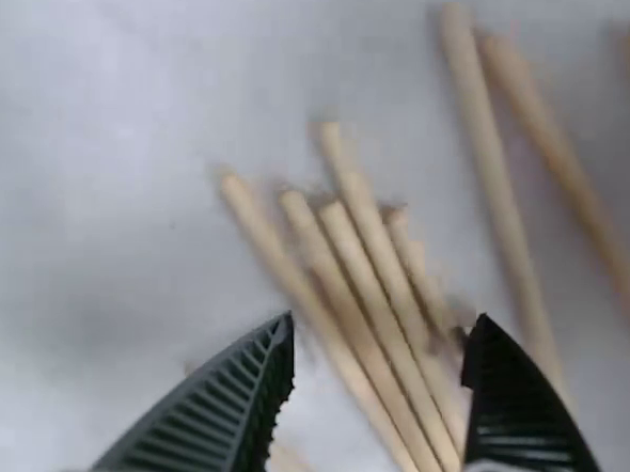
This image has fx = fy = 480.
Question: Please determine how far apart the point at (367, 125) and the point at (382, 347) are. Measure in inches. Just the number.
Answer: 2.3

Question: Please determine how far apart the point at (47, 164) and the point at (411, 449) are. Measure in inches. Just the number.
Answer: 4.7

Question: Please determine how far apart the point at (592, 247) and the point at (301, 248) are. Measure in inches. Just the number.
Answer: 2.8

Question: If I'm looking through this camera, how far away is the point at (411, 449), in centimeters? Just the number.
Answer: 13.6

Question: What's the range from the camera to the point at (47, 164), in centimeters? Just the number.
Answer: 11.4

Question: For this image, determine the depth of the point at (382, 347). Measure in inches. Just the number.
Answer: 5.0

